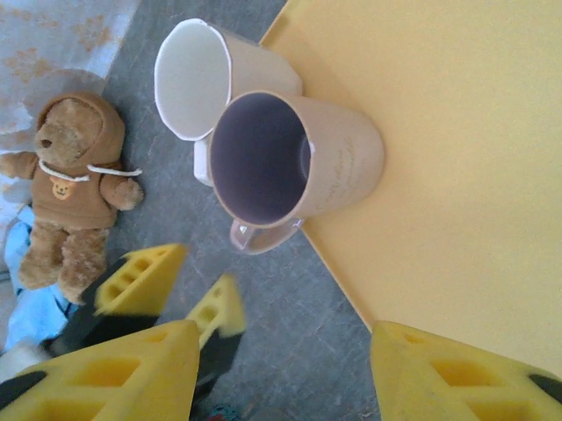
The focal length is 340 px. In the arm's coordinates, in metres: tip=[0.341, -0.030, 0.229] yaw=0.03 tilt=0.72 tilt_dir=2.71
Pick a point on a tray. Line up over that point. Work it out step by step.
Tray: at (450, 253)
Spot straight below the gripper: (457, 221)
Offset right in the image: about -0.004 m
Offset up in the image: about -0.026 m
Image right, in the arm's axes = (cos(yaw), sin(yaw)) = (cos(0.03), sin(0.03)) = (1.000, 0.030)
Image up, in the arm's axes = (-sin(yaw), cos(yaw)) = (-0.030, 1.000)
Move = offset right * image right + offset up * image up = -0.004 * (1.000, 0.030) + (-0.026) * (-0.030, 1.000) = (-0.003, -0.026) m
Target = tip + move = (0.341, -0.030) + (-0.003, -0.026) = (0.338, -0.056) m
Distance to move = sqrt((-0.003)^2 + (-0.026)^2) = 0.026 m
Lined up before the move (within 0.02 m)? 0.026 >= 0.02, so no
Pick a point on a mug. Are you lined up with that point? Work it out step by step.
Mug: at (205, 66)
Spot straight below the gripper: (457, 221)
Offset right in the image: about -0.174 m
Offset up in the image: about 0.119 m
Image right, in the arm's axes = (cos(yaw), sin(yaw)) = (cos(0.03), sin(0.03)) = (1.000, 0.030)
Image up, in the arm's axes = (-sin(yaw), cos(yaw)) = (-0.030, 1.000)
Move = offset right * image right + offset up * image up = -0.174 * (1.000, 0.030) + 0.119 * (-0.030, 1.000) = (-0.178, 0.114) m
Target = tip + move = (0.341, -0.030) + (-0.178, 0.114) = (0.163, 0.084) m
Distance to move = sqrt((-0.178)^2 + 0.114^2) = 0.211 m
Lined up (within 0.02 m)? 0.211 >= 0.02, so no
